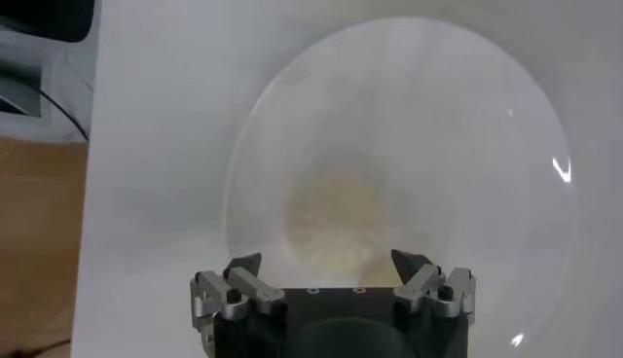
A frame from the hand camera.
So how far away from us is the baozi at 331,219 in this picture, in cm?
Depth: 26.9 cm.
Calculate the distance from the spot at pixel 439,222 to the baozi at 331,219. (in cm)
That's roughly 10.0 cm.
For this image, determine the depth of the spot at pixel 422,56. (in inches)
10.5 in from the camera.
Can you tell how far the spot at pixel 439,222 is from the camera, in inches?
About 11.4 in from the camera.
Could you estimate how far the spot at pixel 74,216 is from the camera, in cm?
I'd estimate 98.0 cm.
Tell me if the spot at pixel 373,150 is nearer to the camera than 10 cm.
Nope.
